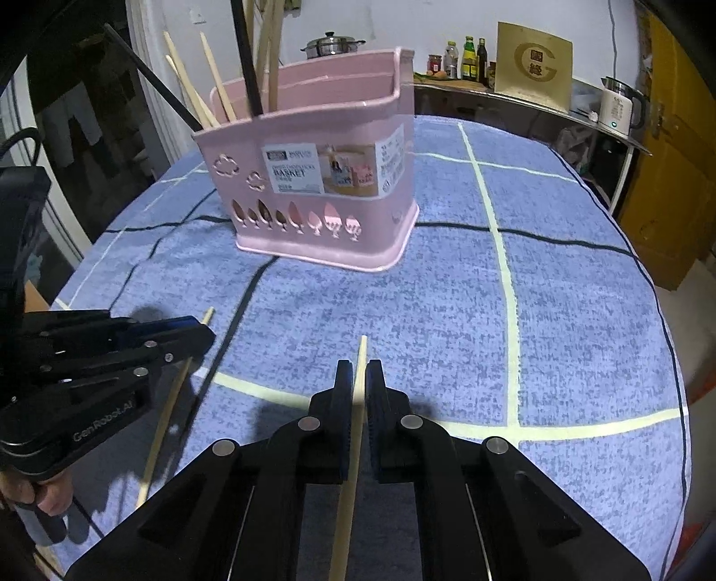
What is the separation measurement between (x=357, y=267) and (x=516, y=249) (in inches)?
4.77

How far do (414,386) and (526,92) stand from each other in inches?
43.35

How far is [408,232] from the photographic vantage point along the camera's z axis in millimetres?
201

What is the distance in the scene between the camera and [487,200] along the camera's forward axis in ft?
0.746

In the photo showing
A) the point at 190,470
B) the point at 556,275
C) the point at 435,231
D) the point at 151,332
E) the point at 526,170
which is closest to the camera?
the point at 190,470

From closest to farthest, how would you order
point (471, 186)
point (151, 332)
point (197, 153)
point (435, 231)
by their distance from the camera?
point (151, 332) → point (435, 231) → point (471, 186) → point (197, 153)

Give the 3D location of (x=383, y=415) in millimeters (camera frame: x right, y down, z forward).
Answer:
(8, 36, 80)

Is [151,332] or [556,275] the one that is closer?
[151,332]

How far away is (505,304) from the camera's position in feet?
0.495

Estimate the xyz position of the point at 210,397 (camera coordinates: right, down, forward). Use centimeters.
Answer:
(-8.4, 5.6, 13.6)

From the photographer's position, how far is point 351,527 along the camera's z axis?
89 millimetres

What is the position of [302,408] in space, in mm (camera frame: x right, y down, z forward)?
(-27, 54, 128)

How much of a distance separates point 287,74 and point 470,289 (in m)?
0.227

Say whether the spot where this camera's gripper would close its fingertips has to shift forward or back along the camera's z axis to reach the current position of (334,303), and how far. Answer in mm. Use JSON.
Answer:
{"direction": "forward", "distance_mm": 39}

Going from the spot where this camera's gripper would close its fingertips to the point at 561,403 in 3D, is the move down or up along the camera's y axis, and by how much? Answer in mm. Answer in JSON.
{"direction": "down", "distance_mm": 18}

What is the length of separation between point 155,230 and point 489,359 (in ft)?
1.227

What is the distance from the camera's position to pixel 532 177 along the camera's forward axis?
25.9 cm

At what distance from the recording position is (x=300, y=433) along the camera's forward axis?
70 millimetres

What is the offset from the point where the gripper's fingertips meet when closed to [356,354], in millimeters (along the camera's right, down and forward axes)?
(-1, -8, 15)

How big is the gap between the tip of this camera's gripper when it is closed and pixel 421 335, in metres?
0.042

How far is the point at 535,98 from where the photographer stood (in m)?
0.626

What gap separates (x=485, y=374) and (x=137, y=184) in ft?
12.363

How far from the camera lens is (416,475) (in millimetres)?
62

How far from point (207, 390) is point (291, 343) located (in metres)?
0.059

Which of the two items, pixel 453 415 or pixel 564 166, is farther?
pixel 564 166

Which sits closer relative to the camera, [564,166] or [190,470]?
[190,470]

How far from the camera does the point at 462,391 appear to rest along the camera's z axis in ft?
0.405
